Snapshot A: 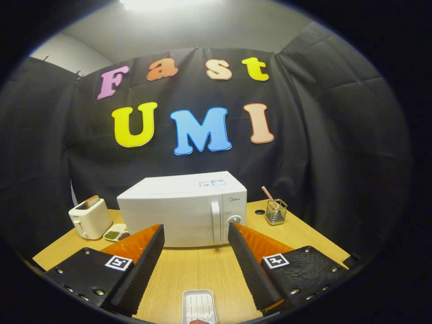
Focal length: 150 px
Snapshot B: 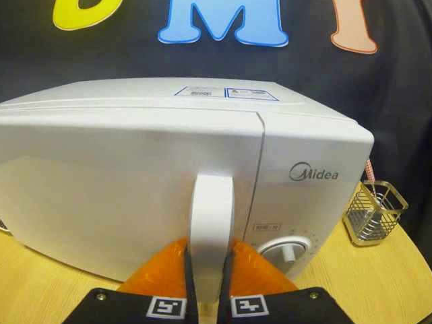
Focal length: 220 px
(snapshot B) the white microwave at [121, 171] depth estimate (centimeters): 11.6
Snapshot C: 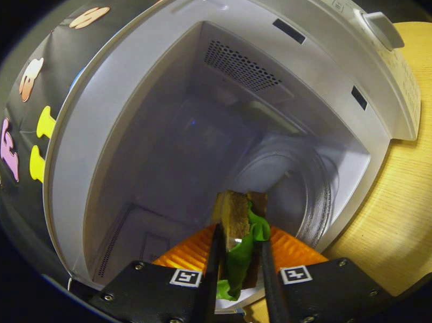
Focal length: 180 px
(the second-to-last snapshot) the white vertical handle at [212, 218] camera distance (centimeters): 10.6
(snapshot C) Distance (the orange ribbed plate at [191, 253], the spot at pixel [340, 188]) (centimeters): 13.2
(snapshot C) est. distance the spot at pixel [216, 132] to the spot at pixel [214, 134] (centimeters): 0.4
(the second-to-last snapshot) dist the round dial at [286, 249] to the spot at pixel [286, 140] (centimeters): 9.5
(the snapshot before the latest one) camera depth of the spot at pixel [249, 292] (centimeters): 8.1
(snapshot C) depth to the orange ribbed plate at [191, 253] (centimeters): 9.2
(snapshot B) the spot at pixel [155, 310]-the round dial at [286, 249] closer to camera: spot at pixel [155, 310]
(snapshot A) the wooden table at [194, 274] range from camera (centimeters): 29.2
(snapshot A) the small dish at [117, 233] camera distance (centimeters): 46.5
